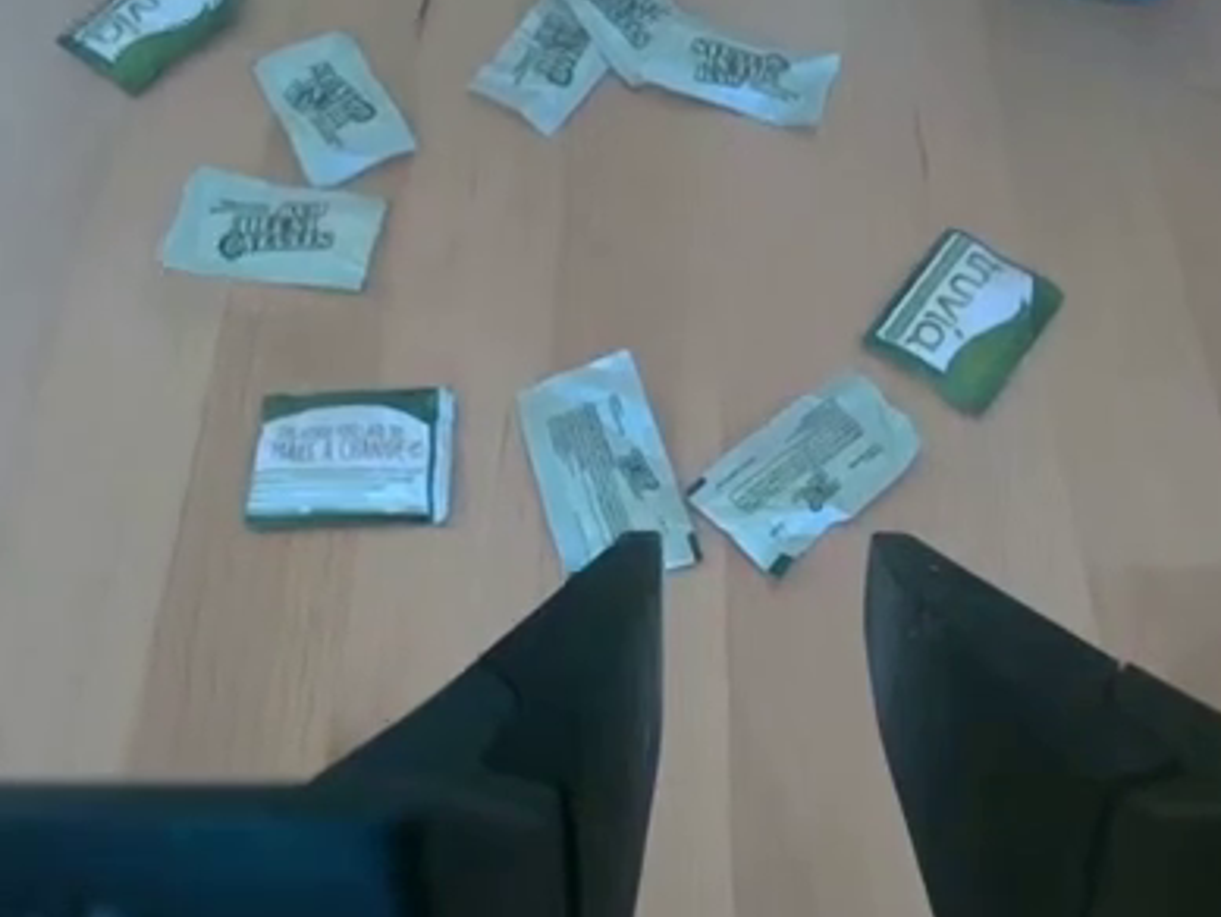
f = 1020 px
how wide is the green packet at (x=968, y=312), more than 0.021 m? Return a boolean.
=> True
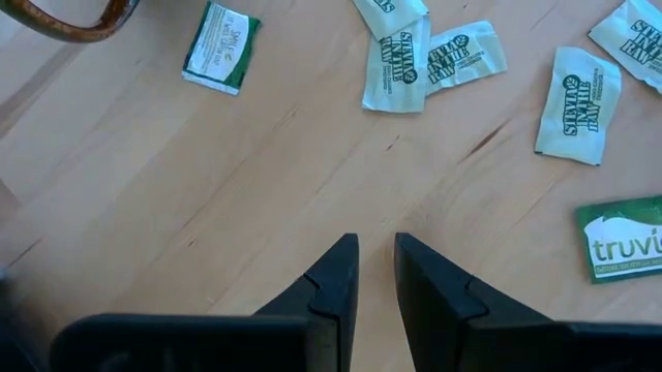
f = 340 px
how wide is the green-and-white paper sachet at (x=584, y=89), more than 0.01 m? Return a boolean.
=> True
